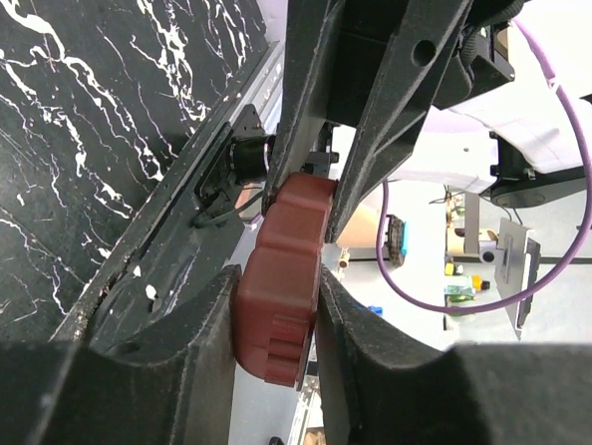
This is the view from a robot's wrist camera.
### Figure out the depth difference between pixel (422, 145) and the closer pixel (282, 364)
35.5 cm.

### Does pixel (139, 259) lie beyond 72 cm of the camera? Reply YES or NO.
NO

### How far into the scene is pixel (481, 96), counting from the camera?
31.5 cm from the camera.

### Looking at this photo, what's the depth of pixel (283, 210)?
Around 14.0 cm.

